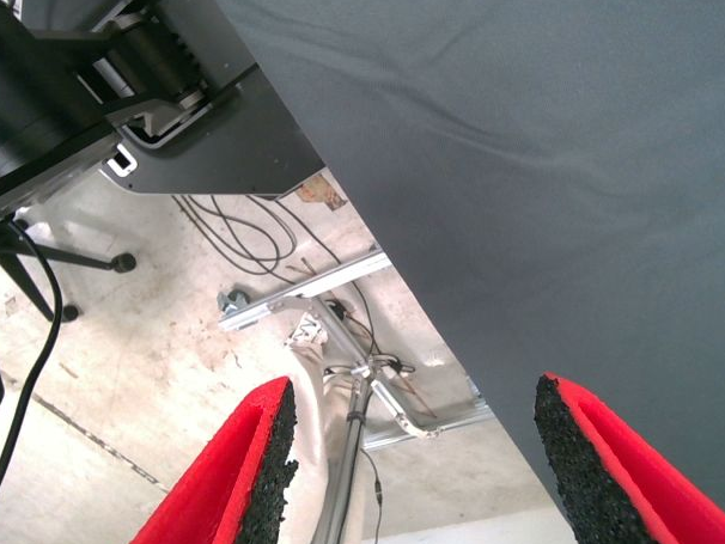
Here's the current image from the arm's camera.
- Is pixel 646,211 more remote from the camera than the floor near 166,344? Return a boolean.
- false
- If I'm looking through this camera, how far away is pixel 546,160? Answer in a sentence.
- Measured from the camera, pixel 546,160 is 24.7 cm away.
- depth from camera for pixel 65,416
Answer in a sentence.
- The depth of pixel 65,416 is 221.9 cm.
